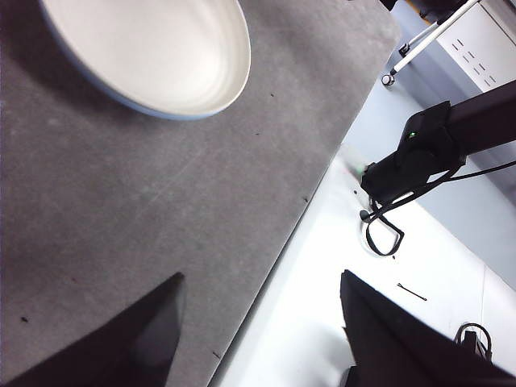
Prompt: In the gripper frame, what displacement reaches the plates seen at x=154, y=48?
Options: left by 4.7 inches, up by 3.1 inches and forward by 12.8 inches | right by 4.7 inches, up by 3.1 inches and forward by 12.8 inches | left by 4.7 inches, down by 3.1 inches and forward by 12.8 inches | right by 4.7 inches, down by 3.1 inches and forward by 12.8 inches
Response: left by 4.7 inches, up by 3.1 inches and forward by 12.8 inches

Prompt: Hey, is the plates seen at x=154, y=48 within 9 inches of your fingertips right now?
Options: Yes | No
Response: No

